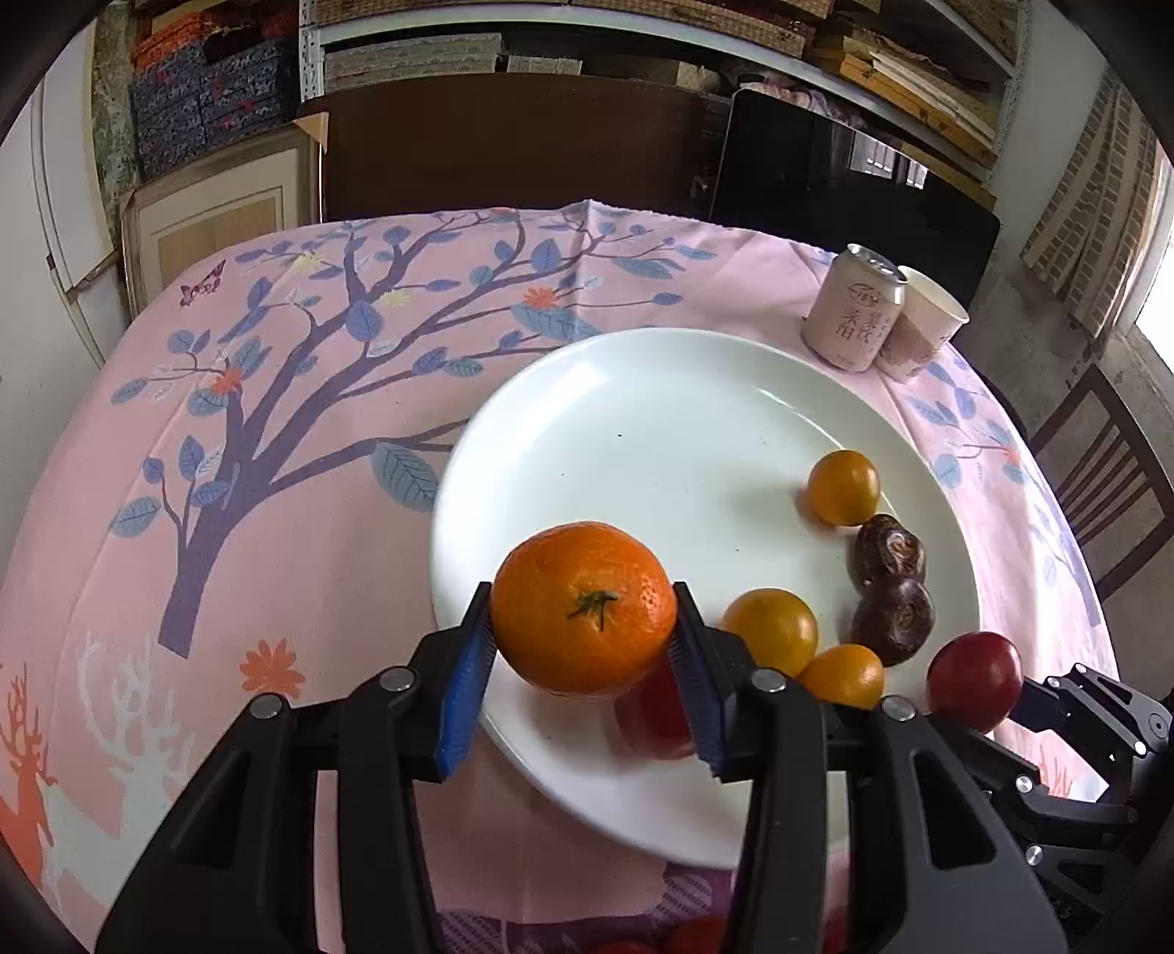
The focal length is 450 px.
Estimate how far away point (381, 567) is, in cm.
17.2
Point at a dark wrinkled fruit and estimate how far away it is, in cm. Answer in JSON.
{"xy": [894, 614], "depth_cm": 14.8}
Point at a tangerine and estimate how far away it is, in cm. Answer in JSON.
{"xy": [580, 601], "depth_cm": 9.1}
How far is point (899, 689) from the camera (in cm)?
15.0
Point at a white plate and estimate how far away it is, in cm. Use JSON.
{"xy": [682, 439], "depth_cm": 22.8}
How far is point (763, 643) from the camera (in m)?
0.133
